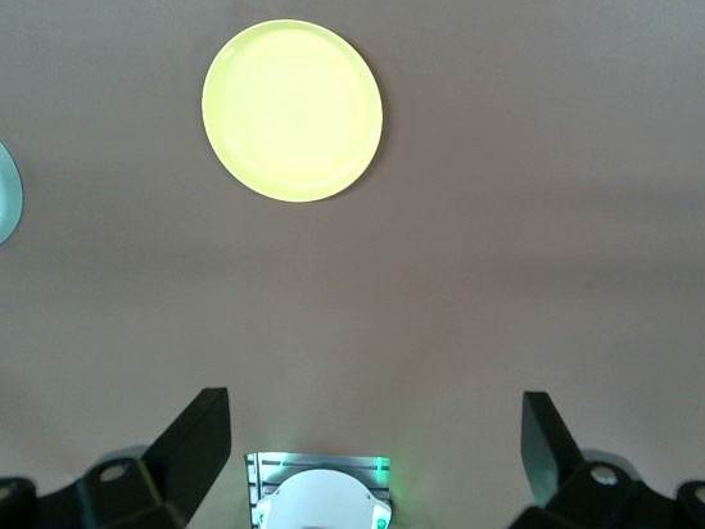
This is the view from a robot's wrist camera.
Give the distance from the end effector fingertips to the yellow plate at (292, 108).
[A] 27.9 cm
[B] 42.1 cm
[C] 63.3 cm
[D] 18.6 cm
[B] 42.1 cm

